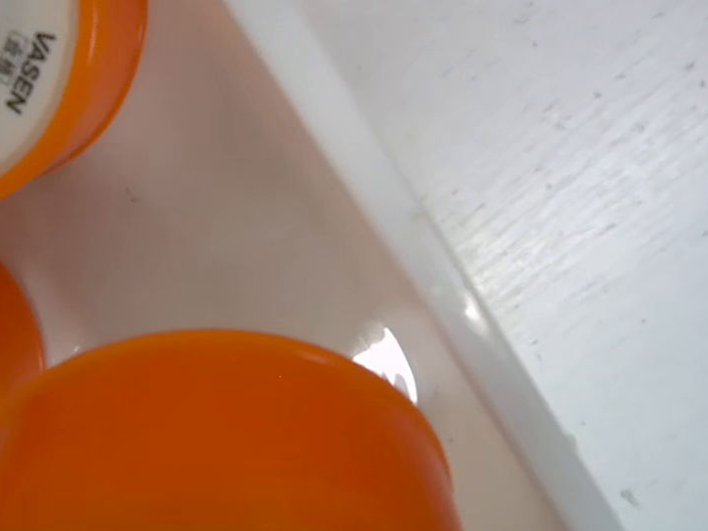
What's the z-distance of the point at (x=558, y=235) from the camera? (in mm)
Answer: Looks like 141 mm.
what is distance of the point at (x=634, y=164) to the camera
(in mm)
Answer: Looks like 138 mm.
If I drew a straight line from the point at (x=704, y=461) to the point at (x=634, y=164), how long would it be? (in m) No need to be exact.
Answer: Around 0.06 m.
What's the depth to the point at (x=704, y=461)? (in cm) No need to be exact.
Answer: Depth: 16 cm.
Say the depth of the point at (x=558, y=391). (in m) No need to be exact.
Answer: Somewhere near 0.15 m.
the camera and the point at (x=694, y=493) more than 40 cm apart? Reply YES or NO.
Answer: NO.
